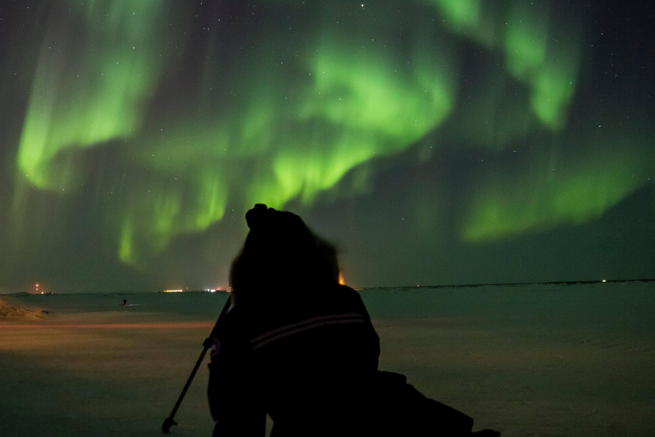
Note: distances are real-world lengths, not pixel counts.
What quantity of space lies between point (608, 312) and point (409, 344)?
454 inches

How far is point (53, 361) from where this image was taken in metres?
9.88

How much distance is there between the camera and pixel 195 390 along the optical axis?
24.2 feet

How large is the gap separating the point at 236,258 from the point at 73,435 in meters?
2.76

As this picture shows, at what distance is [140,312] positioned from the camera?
3268cm

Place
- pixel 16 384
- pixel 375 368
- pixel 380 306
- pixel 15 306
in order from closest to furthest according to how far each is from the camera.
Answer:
pixel 375 368 → pixel 16 384 → pixel 15 306 → pixel 380 306

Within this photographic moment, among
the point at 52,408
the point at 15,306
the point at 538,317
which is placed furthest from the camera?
the point at 15,306

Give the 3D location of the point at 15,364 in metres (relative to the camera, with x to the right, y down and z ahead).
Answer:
(-5.39, 2.52, 9.42)

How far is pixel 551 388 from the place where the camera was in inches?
270

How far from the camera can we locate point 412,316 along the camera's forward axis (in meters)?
22.6

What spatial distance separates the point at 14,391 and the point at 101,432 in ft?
8.59

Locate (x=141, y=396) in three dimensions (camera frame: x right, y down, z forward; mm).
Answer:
(-2334, 2223, 6854)

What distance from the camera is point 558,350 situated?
1017 centimetres

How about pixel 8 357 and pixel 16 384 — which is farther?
pixel 8 357

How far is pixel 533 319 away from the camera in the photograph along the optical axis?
17.8m

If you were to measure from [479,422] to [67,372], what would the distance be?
6476mm

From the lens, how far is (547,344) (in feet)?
36.9

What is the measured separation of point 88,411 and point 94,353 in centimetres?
570

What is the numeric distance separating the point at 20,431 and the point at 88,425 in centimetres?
58

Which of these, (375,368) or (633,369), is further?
(633,369)

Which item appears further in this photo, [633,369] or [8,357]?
[8,357]

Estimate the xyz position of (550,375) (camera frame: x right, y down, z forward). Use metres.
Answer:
(3.10, 2.18, 7.70)

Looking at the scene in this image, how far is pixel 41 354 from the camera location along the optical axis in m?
10.9
